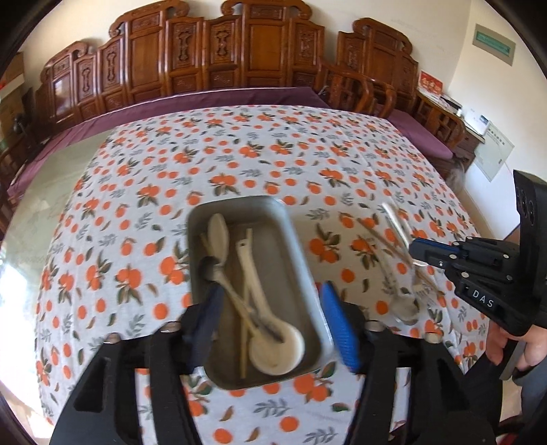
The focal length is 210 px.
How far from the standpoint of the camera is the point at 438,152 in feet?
2.764

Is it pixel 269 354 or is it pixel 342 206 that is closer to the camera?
pixel 269 354

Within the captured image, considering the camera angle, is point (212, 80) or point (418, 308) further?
point (212, 80)

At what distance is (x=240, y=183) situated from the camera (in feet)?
1.155

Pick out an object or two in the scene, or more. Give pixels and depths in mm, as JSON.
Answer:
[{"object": "grey tray", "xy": [294, 240], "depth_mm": 239}, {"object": "orange-print tablecloth", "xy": [239, 165], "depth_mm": 382}]

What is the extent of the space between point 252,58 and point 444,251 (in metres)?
1.277

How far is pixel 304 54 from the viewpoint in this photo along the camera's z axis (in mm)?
901

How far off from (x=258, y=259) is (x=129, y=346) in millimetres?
212

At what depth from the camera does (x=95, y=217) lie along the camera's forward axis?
0.928 feet

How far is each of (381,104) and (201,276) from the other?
1.101m

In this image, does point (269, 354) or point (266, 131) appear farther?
point (266, 131)

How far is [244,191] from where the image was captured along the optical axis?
341 mm

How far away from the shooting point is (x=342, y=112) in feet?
2.011

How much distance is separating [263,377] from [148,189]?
350 millimetres

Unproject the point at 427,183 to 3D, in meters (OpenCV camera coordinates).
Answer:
(0.407, -0.131, 0.437)

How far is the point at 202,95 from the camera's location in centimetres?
88.8

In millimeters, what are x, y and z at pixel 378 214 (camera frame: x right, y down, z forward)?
(188, -33, 344)

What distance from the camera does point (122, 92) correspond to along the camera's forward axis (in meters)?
0.813
